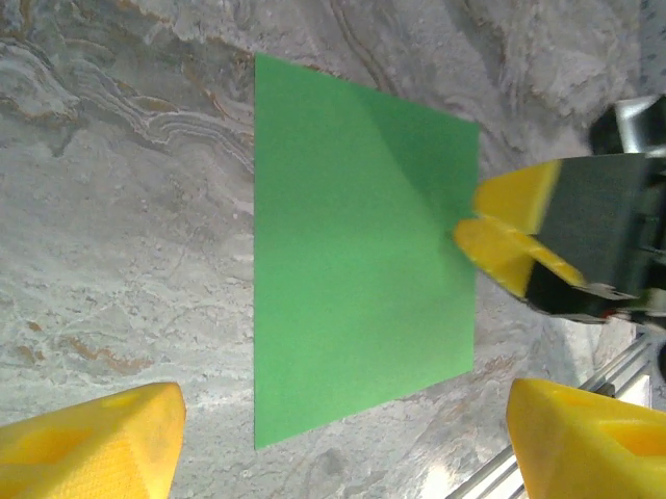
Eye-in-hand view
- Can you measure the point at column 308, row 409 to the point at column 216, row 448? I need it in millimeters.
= 53
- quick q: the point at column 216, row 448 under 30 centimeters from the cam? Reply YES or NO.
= YES
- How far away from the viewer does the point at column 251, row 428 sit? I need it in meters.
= 0.203
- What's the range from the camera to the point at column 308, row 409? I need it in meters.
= 0.225
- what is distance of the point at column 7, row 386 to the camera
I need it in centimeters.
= 14.1
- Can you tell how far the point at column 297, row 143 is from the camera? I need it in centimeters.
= 21.4
